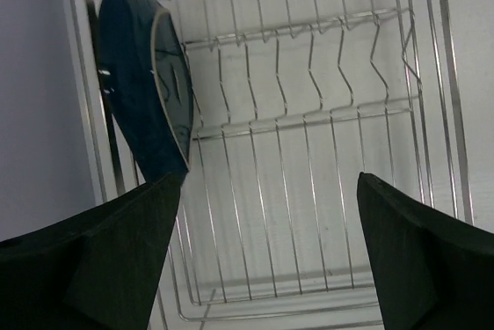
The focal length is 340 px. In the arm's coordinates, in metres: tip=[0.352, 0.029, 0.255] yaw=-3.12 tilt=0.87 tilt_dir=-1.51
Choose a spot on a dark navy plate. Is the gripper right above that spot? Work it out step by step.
Dark navy plate: pixel (142, 95)
Going straight down, the gripper lands at: (288, 153)
Offset right in the picture ≈ -0.113 m
Offset up in the picture ≈ 0.053 m
Picture right, in the arm's axes = (cos(yaw), sin(yaw)) = (cos(-3.12), sin(-3.12)) = (-1.000, -0.022)
Picture up, in the arm's axes = (-sin(yaw), cos(yaw)) = (0.022, -1.000)
Move = offset right × picture right + offset up × picture up = -0.113 × (-1.000, -0.022) + 0.053 × (0.022, -1.000) = (0.114, -0.051) m
New position = tip + move = (0.352, 0.029) + (0.114, -0.051) = (0.466, -0.022) m
Length of the move = √(0.114² + (-0.051)²) = 0.125 m
Lined up (within 0.02 m)? 0.125 ≥ 0.02, so no
